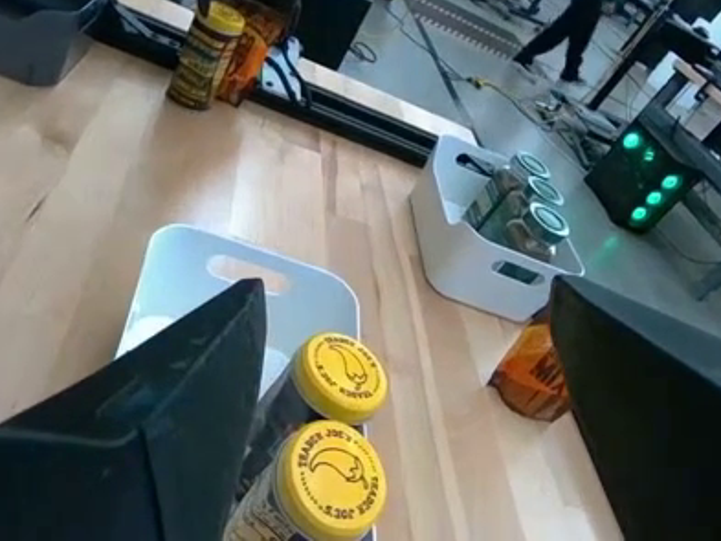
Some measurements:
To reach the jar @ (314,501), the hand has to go left.
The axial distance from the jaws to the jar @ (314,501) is 8.6 cm.
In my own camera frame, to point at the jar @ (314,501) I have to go down.
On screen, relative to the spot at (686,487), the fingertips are higher.
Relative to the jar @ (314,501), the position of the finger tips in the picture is higher.
